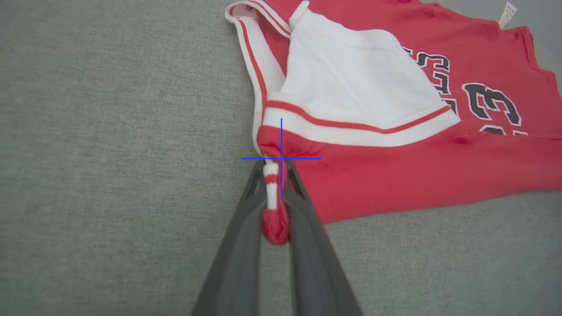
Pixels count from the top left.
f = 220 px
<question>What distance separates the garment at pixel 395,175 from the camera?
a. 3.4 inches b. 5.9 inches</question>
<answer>b. 5.9 inches</answer>
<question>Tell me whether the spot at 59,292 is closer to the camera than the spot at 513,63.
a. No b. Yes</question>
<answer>b. Yes</answer>
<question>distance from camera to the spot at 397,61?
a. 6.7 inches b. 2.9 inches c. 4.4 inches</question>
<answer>a. 6.7 inches</answer>
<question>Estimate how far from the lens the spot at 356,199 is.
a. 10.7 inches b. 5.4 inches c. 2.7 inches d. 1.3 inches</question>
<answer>b. 5.4 inches</answer>
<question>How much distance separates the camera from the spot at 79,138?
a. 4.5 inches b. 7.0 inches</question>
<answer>a. 4.5 inches</answer>
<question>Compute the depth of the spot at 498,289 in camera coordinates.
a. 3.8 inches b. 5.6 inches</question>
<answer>b. 5.6 inches</answer>
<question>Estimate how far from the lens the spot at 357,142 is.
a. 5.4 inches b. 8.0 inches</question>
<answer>a. 5.4 inches</answer>
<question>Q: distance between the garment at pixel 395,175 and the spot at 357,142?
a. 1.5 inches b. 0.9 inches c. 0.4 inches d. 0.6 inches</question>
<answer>a. 1.5 inches</answer>
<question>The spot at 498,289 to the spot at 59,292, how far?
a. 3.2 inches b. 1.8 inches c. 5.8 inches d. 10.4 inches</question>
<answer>d. 10.4 inches</answer>
